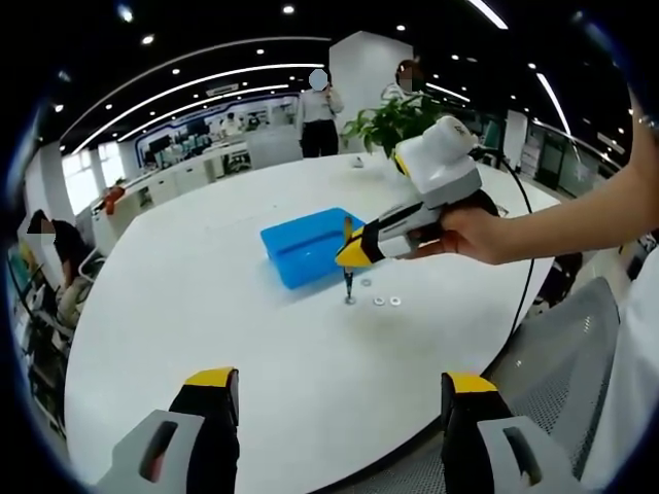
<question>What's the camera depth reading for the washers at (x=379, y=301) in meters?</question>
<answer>about 0.31 m</answer>
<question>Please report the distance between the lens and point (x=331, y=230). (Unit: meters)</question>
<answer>about 0.44 m</answer>
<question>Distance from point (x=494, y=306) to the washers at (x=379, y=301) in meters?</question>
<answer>about 0.19 m</answer>
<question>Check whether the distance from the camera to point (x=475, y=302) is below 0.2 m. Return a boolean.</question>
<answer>false</answer>
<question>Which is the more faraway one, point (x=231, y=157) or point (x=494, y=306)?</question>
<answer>point (x=231, y=157)</answer>
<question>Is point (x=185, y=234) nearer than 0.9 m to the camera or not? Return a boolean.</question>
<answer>true</answer>
